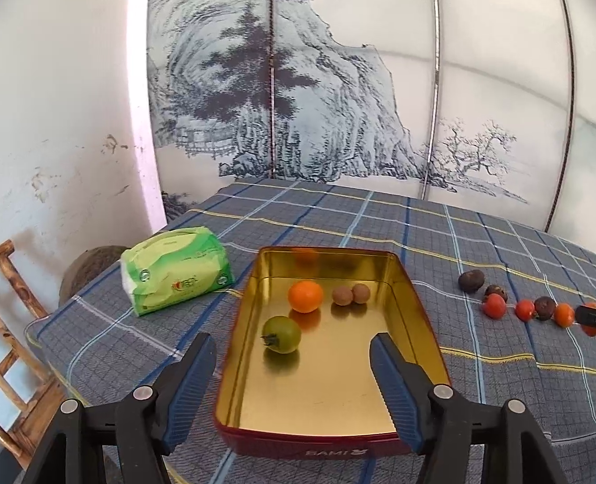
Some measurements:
Input: Could you estimate how far the spot at x=410, y=477 is from the camera in cm? Answer in JSON.
Output: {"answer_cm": 13.9}
Input: How far into the scene is the checked cloth near x=340, y=212, counting from the camera in cm? Answer in JSON.
Output: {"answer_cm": 58.3}
Input: I'm wondering how far the green tissue pack near x=175, y=276 is from the tin near x=319, y=447. Measure in cm. Answer in JSON.
Output: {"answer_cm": 23.9}
Input: If I'm looking through this camera, how far away is the green tomato near x=281, y=334 in cm? Answer in JSON.
Output: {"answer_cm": 24.2}
